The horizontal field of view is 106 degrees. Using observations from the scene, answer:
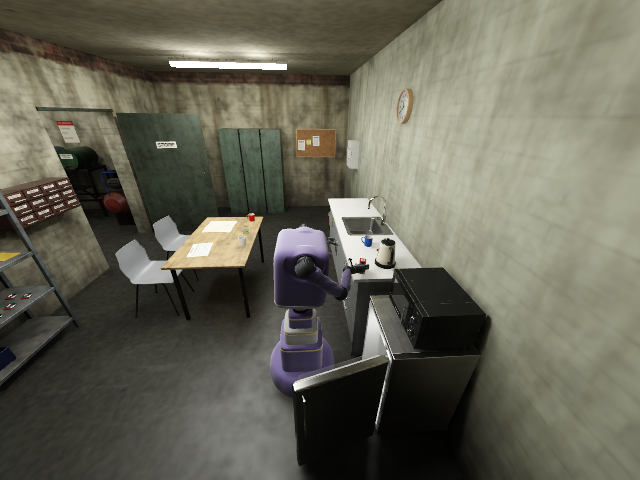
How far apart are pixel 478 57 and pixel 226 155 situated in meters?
4.71

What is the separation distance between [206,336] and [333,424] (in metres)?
1.66

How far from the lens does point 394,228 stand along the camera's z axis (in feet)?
8.90

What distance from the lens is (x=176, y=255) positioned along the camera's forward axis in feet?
8.35

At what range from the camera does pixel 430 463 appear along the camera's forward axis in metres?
1.63

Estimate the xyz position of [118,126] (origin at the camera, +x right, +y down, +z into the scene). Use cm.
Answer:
(-322.5, -181.7, 387.8)

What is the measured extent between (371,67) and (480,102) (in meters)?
2.70

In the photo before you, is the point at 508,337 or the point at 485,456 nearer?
the point at 508,337

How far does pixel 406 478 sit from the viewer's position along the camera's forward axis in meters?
1.56

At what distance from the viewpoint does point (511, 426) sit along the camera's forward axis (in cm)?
120.5

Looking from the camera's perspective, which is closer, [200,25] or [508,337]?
[508,337]

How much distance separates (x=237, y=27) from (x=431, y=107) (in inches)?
77.23

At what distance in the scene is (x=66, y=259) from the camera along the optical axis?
2987 millimetres

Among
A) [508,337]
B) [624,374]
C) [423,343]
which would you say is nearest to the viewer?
[624,374]

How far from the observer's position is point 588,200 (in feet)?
2.82

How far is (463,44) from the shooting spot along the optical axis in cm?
149.9

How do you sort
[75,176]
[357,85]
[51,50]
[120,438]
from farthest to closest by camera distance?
[75,176] > [357,85] > [51,50] > [120,438]

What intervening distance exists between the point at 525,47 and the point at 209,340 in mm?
3131

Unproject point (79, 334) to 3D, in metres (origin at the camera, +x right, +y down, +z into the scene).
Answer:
(-2.522, 0.991, 2.541)

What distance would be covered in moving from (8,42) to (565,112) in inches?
181.12

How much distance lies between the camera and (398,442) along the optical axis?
5.674ft

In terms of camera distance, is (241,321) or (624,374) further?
(241,321)

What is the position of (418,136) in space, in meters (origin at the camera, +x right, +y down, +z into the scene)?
(0.856, -0.899, 2.105)
